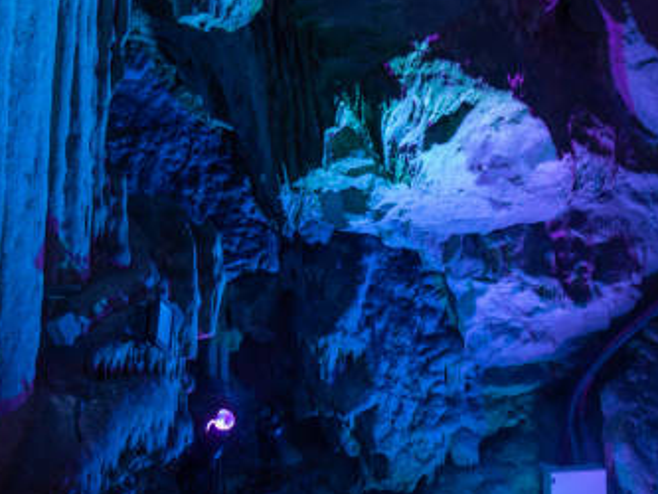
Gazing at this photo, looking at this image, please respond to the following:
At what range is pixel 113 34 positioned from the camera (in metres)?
2.96

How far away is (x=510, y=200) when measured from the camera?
5.78m

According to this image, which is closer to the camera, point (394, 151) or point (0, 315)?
point (0, 315)

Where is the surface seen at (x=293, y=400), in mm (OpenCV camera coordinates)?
(-362, 1654, 7676)

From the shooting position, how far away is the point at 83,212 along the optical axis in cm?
273

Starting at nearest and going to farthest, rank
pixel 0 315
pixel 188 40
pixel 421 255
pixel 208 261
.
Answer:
1. pixel 0 315
2. pixel 208 261
3. pixel 188 40
4. pixel 421 255

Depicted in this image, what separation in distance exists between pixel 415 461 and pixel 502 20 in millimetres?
4607

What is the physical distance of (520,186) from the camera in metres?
5.56

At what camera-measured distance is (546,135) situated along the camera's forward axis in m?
5.19

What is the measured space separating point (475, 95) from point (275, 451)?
4.55 metres

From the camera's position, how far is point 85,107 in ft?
8.99

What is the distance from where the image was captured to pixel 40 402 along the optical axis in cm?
258

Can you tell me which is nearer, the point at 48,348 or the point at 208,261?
the point at 48,348

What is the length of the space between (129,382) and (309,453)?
4976 millimetres

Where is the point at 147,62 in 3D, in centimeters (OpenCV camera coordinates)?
(-155, -161, 634)

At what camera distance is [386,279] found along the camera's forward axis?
7.31 meters

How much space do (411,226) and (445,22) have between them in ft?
7.10

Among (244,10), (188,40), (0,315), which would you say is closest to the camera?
(0,315)

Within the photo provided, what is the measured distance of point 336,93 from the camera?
508 centimetres

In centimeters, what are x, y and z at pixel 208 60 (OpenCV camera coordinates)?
(-100, -158, 611)

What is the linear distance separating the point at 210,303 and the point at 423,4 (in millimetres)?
2535

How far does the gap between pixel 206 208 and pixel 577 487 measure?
4604 millimetres

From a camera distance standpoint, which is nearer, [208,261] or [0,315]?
[0,315]
